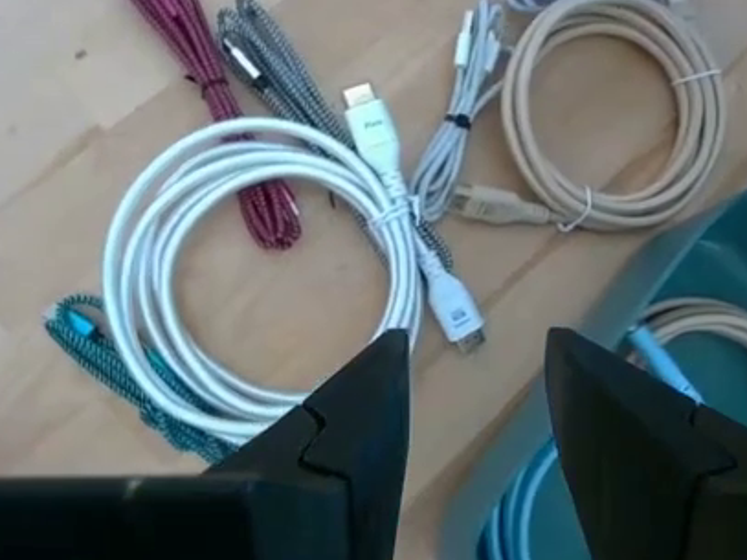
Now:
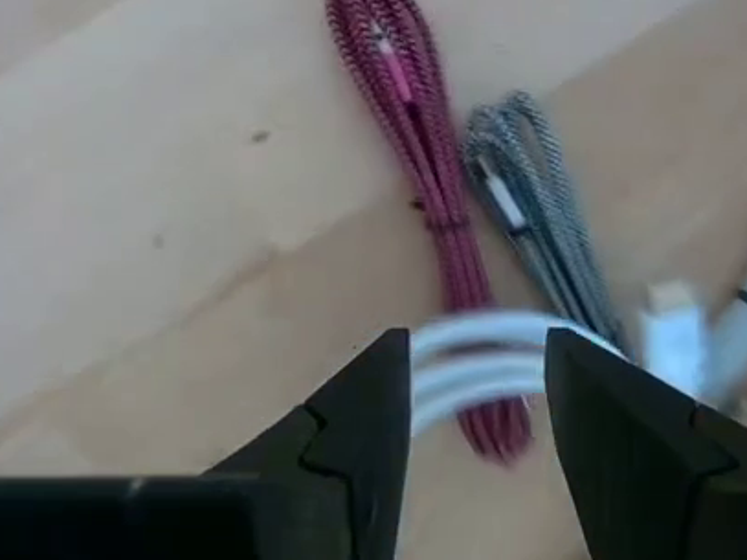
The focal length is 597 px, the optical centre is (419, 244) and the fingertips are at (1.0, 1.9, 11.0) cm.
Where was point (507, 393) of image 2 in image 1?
[265, 179]
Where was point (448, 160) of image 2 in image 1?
[206, 47]
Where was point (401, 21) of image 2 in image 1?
out of view
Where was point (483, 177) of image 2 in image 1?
[229, 50]
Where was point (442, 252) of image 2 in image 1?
[208, 101]
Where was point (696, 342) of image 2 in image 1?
[385, 122]
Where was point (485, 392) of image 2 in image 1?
[247, 179]
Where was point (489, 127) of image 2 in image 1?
[227, 20]
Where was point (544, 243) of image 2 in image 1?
[278, 86]
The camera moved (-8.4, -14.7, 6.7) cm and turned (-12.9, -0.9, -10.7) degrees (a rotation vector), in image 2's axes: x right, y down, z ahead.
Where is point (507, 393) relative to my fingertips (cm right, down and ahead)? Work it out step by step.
In image 1: (265, 179)
Lens distortion: small
Corrected for the turn = (265, 179) rotated by (12.9, 0.9, 10.7) degrees = (295, 10)
Disparity in y = 10 − 393 = -383 px
Pixels from centre = 10 − 244 = -234 px
Depth = (focal length × move down − pixels from centre × move ahead) ÷ disparity = (597 × (-14.7) − (-234) × 6.7) ÷ (-383) = (-8775.9 − (-1567.8)) ÷ (-383) = -7208.1 ÷ (-383) = 18.8 cm
Right of the camera = (x − centre x) × depth ÷ focal length = (507 − 419) × 18.8 ÷ 597 = 2.8 cm
Down from the camera = (y − centre y) × depth ÷ focal length = (393 − 244) × 18.8 ÷ 597 = 4.7 cm
Offset = (right, down, depth) − fingertips = (2.8, 4.7, 18.8) − (1.0, 1.9, 11.0) = (1.8, 2.8, 7.8) cm
If I closed now, would that point be between the fingertips? no
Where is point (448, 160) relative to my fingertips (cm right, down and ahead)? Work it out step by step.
In image 1: (206, 47)
Lens distortion: small
Corrected for the turn = (206, 47) rotated by (12.9, 0.9, 10.7) degrees = (250, -156)
Disparity in y = -156 − 160 = -316 px
Pixels from centre = -156 − 244 = -400 px
Depth = (focal length × move down − pixels from centre × move ahead) ÷ disparity = (597 × (-14.7) − (-400) × 6.7) ÷ (-316) = (-8775.9 − (-2680)) ÷ (-316) = -6095.9 ÷ (-316) = 19.3 cm
Right of the camera = (x − centre x) × depth ÷ focal length = (448 − 419) × 19.3 ÷ 597 = 0.9 cm
Down from the camera = (y − centre y) × depth ÷ focal length = (160 − 244) × 19.3 ÷ 597 = -2.7 cm
Offset = (right, down, depth) − fingertips = (0.9, -2.7, 19.3) − (1.0, 1.9, 11.0) = (-0.1, -4.6, 8.3) cm
If I closed now, would that point be between the fingertips? no
